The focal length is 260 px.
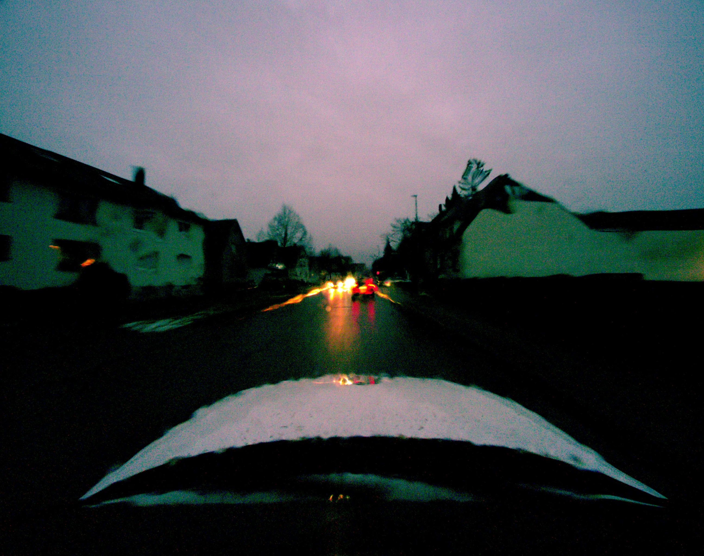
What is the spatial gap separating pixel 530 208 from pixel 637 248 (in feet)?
27.8

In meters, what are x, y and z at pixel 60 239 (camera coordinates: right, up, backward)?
(-16.17, 2.00, -14.38)

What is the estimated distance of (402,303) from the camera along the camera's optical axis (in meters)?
14.9

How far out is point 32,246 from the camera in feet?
43.5

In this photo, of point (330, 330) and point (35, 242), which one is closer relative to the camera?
point (330, 330)

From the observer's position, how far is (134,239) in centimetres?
1841

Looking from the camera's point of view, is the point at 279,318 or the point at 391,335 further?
the point at 279,318

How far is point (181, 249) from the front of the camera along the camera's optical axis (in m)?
22.4

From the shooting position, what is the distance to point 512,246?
845 inches

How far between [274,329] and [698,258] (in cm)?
3089

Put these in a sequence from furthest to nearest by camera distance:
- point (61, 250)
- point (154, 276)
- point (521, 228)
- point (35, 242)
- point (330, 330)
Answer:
1. point (521, 228)
2. point (154, 276)
3. point (61, 250)
4. point (35, 242)
5. point (330, 330)

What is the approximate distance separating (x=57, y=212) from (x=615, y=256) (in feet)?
121

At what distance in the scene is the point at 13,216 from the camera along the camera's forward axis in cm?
1265

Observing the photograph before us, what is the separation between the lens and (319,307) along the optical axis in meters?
14.4

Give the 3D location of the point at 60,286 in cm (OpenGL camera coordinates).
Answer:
(-1614, -52, -1435)

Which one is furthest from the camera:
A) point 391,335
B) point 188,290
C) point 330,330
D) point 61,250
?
point 188,290

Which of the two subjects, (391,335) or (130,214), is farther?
(130,214)

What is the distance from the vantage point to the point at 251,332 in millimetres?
7931

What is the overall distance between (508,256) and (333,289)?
3038 cm

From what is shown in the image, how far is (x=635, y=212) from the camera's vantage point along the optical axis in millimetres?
21561

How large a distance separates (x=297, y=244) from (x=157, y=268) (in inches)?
569

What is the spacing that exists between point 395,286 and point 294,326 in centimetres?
2633

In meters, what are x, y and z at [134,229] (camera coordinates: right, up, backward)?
(-15.82, 3.31, -18.72)
